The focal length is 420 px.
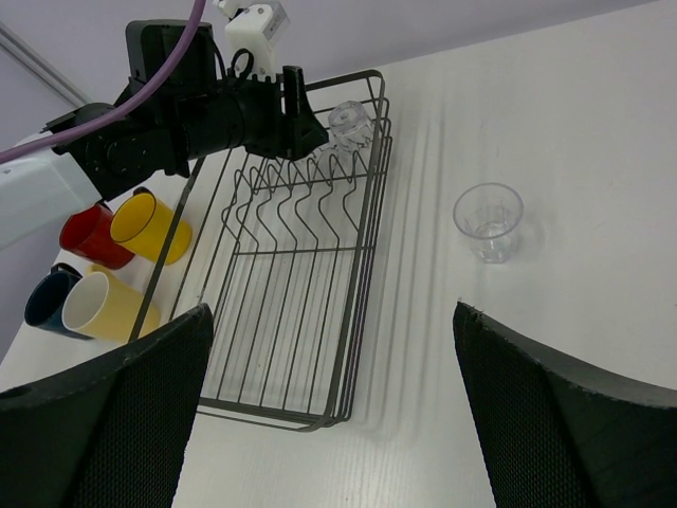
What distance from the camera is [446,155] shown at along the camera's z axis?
52.6cm

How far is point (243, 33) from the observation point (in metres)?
0.387

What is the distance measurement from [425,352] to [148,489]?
0.354m

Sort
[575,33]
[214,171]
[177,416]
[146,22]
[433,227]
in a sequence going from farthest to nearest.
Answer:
[214,171] → [575,33] → [433,227] → [146,22] → [177,416]

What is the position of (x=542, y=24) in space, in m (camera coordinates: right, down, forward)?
(0.288, -0.322, 0.572)

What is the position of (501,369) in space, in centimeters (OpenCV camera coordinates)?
(4.2, 2.9, 10.5)

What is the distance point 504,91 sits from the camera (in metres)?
0.537

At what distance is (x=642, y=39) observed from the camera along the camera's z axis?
0.488 meters

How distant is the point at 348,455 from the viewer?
40.6 centimetres

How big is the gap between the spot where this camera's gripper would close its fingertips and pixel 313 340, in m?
0.337

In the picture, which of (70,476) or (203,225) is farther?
(203,225)

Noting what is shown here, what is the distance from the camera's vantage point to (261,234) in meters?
0.591

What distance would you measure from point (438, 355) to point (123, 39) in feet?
2.477

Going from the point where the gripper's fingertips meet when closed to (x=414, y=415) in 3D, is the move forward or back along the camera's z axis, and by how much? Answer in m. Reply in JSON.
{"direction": "forward", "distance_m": 0.249}

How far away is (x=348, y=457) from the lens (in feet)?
1.329

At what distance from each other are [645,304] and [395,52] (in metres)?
0.503

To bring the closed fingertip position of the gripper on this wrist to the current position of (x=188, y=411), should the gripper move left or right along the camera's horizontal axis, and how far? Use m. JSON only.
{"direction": "left", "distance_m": 0.042}

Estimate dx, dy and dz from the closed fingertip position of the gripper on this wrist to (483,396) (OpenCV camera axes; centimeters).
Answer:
(4.4, 2.0, -3.1)

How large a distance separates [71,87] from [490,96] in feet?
2.737

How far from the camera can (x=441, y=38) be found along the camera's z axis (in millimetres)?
620

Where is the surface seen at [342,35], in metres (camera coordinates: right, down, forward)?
(0.009, -0.345, 0.646)

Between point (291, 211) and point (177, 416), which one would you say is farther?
point (291, 211)

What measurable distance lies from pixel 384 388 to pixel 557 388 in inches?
14.16

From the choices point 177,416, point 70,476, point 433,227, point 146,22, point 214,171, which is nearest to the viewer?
point 70,476

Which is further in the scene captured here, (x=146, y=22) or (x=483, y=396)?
(x=146, y=22)

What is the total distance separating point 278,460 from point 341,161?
38.9 centimetres

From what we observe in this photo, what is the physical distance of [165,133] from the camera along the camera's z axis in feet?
1.142
